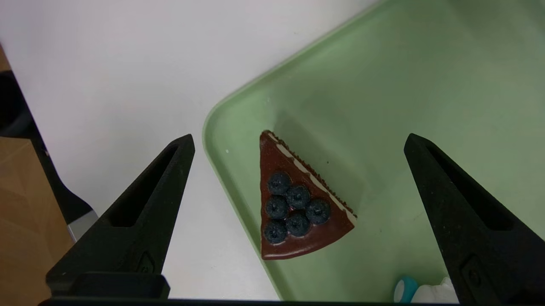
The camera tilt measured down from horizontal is 77°.
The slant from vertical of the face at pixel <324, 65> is 89°.
